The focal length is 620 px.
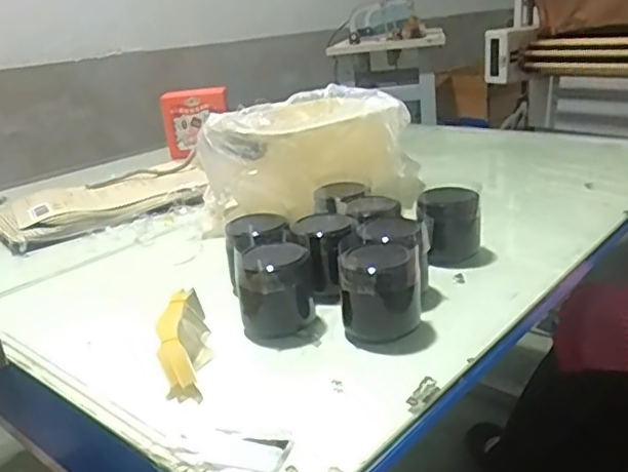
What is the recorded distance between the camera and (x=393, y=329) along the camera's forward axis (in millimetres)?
525

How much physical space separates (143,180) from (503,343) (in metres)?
0.675

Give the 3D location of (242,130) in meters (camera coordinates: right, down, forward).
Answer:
(-0.084, -0.124, 0.727)

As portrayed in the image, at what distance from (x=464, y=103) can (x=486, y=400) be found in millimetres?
1170

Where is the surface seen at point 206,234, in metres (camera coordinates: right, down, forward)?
(-0.133, -0.002, 0.764)

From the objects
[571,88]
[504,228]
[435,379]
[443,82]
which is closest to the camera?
[435,379]

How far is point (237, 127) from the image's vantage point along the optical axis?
728mm

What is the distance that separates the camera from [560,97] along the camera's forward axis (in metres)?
1.300

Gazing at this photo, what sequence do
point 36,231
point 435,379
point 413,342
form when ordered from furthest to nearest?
1. point 36,231
2. point 413,342
3. point 435,379

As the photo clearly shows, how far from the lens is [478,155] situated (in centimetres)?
121.4

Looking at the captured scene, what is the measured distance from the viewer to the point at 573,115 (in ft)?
4.280

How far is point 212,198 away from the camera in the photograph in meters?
0.770

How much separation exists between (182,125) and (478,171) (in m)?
0.577

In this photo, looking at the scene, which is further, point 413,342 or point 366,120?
point 366,120

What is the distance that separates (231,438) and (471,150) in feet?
3.064

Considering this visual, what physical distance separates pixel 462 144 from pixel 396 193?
1.486 ft

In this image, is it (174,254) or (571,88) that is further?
(571,88)

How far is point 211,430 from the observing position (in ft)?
1.427

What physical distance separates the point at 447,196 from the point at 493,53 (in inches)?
26.79

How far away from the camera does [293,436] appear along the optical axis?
414mm

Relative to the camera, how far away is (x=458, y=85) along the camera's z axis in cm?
208.4

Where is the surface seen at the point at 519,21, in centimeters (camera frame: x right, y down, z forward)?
(42.8, -44.7, 128.5)

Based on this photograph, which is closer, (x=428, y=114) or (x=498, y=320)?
(x=498, y=320)
